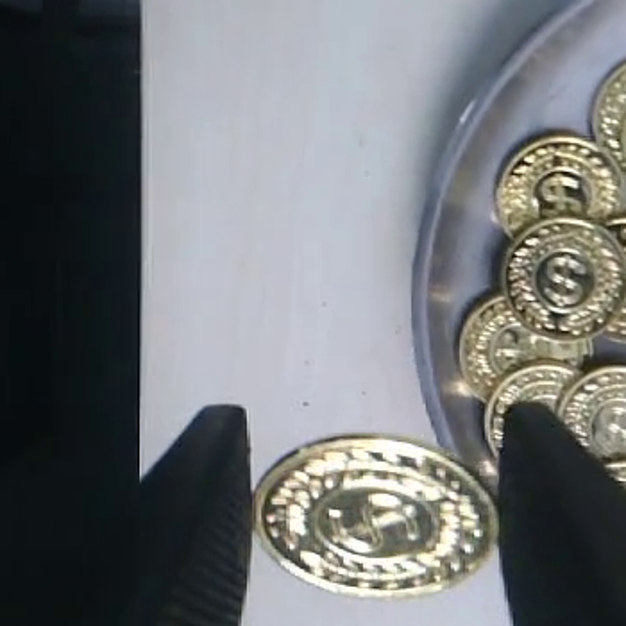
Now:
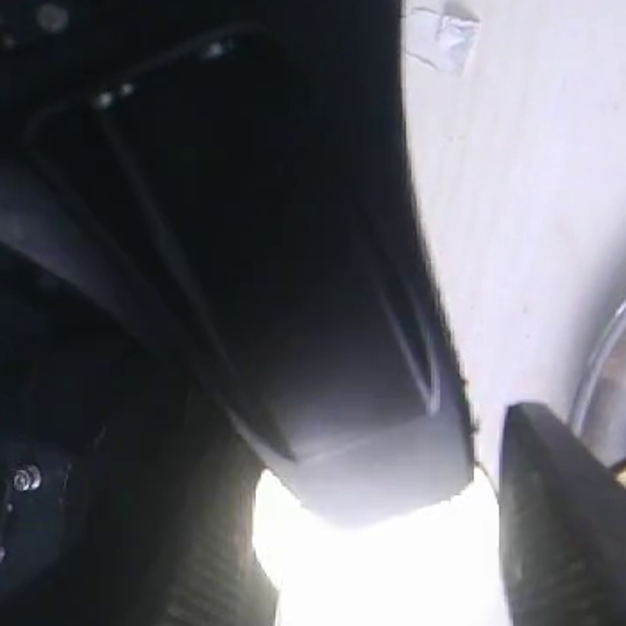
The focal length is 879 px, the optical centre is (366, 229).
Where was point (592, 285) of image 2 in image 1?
[430, 103]
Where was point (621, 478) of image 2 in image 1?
[478, 313]
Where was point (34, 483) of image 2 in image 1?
out of view
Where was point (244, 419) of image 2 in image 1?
moved
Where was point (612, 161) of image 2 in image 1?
out of view
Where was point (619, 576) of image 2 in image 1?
on the gripper
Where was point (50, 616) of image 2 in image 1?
on the gripper
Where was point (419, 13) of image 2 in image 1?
out of view
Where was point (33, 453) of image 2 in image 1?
out of view
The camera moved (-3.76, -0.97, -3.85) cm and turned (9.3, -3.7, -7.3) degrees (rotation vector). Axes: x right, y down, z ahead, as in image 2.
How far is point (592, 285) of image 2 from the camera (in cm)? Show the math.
Same point in image 1: (430, 103)
Lens distortion: small
Without the rotation = (430, 103) rotated by (-9.3, 3.7, 7.3) degrees = (493, 259)
Parallax in x = 493 - 592 = -99 px
Pixels from centre = 493 - 366 = 127 px
Depth = (focal length × move right - pixels from centre × move ahead) / parallax = (879 × (-3.76) - 127 × (-3.85)) / (-99) = (-3305.04 - (-488.95)) / (-99) = -2816.09 / (-99) = 28.4 cm
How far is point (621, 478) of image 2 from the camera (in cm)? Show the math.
Same point in image 1: (478, 313)
Lens distortion: small
Without the rotation = (478, 313) rotated by (-9.3, 3.7, 7.3) degrees = (519, 480)
Parallax in x = 519 - 621 = -102 px
Pixels from centre = 519 - 366 = 153 px
Depth = (focal length × move right - pixels from centre × move ahead) / parallax = (879 × (-3.76) - 153 × (-3.85)) / (-102) = (-3305.04 - (-589.05)) / (-102) = -2715.99 / (-102) = 26.6 cm
